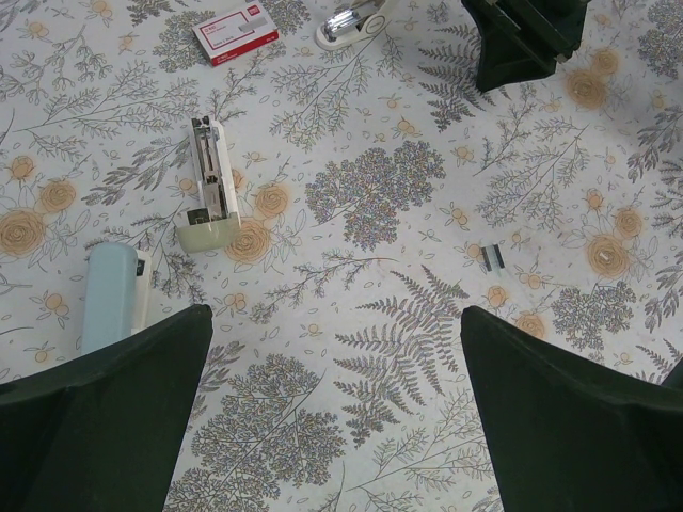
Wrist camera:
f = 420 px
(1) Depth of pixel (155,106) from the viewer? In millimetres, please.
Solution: Estimated at 365mm.
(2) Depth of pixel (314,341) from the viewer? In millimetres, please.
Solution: Estimated at 338mm.
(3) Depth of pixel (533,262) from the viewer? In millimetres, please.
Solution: Estimated at 371mm.
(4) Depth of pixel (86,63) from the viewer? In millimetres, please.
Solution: Estimated at 367mm.
